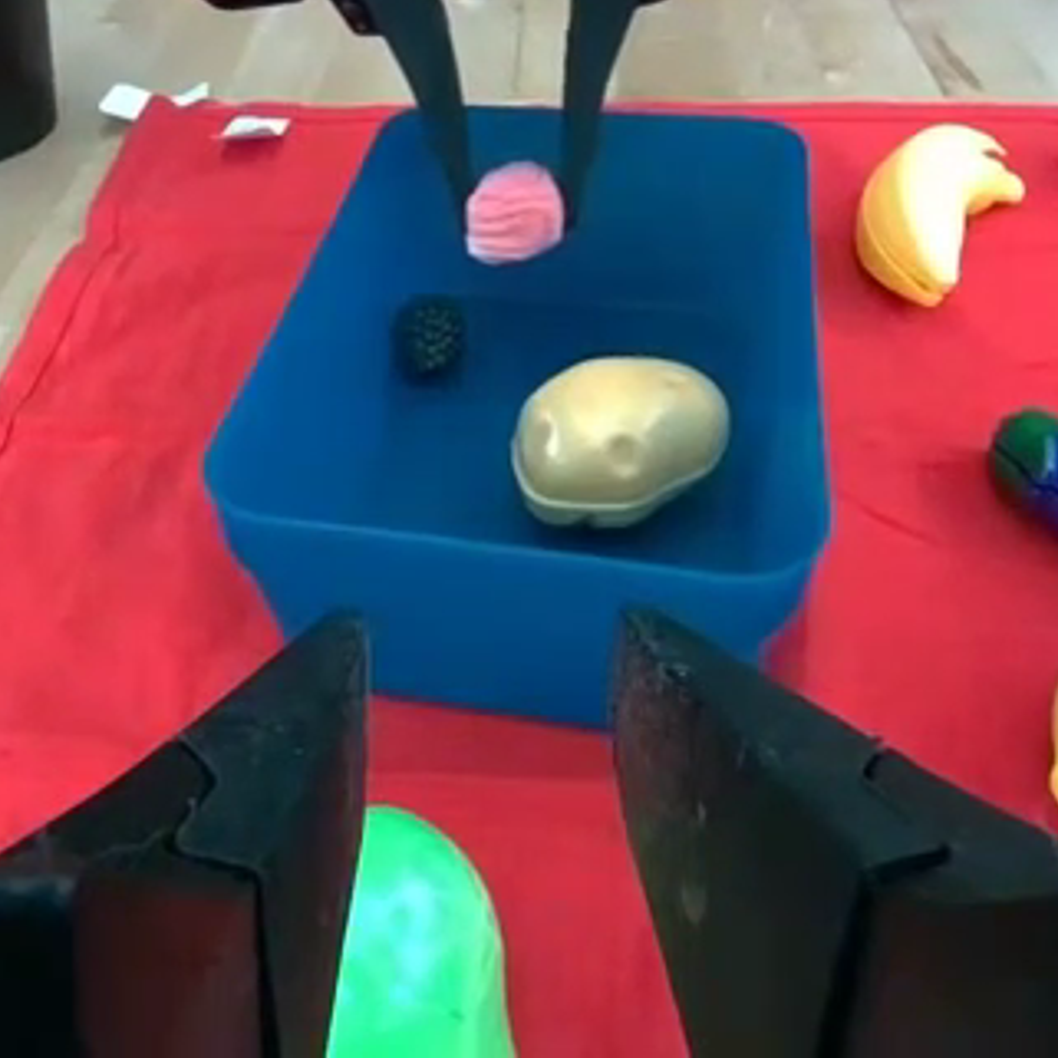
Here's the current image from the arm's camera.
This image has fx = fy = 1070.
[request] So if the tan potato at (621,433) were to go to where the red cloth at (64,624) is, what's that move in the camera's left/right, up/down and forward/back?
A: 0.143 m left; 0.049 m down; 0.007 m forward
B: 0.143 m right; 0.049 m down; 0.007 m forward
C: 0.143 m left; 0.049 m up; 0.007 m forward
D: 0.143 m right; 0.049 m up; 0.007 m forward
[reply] A
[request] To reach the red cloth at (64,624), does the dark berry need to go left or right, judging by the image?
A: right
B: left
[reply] B
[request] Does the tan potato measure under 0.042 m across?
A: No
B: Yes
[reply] A
